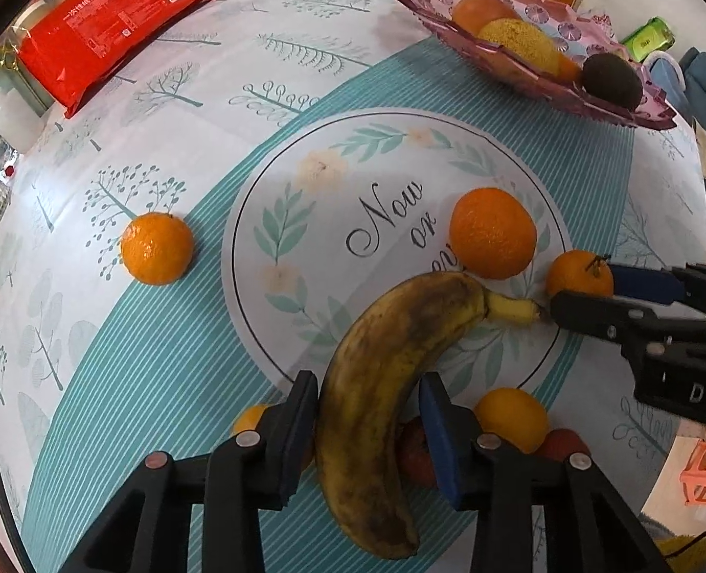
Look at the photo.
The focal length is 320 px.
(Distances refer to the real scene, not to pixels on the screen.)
Q: Distance, the spot at pixel <316, 413> to the spot at pixel <555, 212>?
A: 18.4 cm.
Q: Is the distance from the camera to the spot at pixel <511, 95> smaller than the distance from the camera to the spot at pixel <467, 379>?
A: Nope.
Q: Which of the spot at pixel <539, 230> or the spot at pixel <316, 413> is the shorter distance from the camera?
A: The spot at pixel <316, 413>.
Q: The spot at pixel <467, 379> and the spot at pixel <511, 95>: distance?
A: 23.5 cm.
Q: The spot at pixel <105, 262>: more than 40 cm from the lens or not?
A: Nope.
Q: How far off is the spot at pixel <555, 212> from whoever took this picture?
A: 16.9 cm.
Q: If I'm looking through this camera, how far away is the spot at pixel <197, 293>?
A: 15.6 cm.
